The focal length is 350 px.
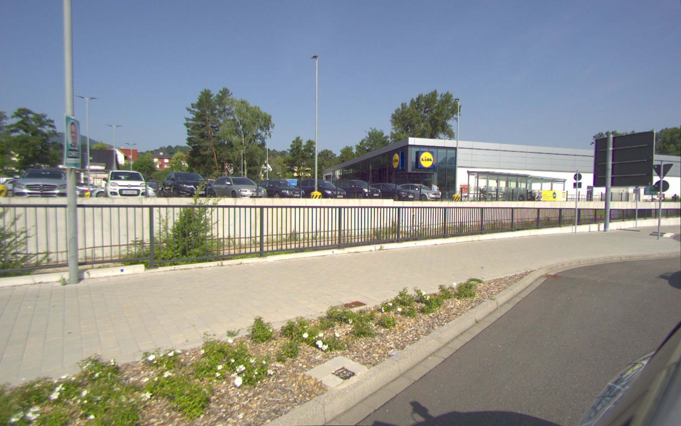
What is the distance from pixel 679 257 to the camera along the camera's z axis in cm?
1192

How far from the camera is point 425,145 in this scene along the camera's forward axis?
40.7 m

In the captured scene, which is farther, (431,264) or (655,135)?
(655,135)

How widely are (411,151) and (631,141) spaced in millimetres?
21857

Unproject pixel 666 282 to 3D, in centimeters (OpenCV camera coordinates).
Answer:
(702, 150, 748)

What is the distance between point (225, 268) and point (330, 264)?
92.7 inches

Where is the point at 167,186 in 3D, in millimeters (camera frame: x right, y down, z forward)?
(-7251, -938, 15126)

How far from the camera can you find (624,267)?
9495 mm

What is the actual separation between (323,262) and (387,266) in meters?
1.55

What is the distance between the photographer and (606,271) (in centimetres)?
877

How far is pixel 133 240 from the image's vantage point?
47.2 feet

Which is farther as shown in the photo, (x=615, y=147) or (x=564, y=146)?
(x=564, y=146)

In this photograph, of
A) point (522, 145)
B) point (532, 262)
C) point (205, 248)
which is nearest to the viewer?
point (532, 262)

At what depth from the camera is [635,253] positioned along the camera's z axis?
11.8 meters

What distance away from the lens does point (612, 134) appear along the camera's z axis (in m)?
20.8

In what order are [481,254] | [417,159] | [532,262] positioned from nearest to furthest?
[532,262]
[481,254]
[417,159]

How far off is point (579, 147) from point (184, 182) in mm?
51014

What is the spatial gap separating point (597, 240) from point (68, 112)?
1814cm

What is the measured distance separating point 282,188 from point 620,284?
14543 mm

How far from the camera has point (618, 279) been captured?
780 cm

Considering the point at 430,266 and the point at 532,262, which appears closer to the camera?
the point at 430,266

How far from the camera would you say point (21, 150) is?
2812 inches

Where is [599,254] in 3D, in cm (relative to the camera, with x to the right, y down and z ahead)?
(832, 138, 1112)
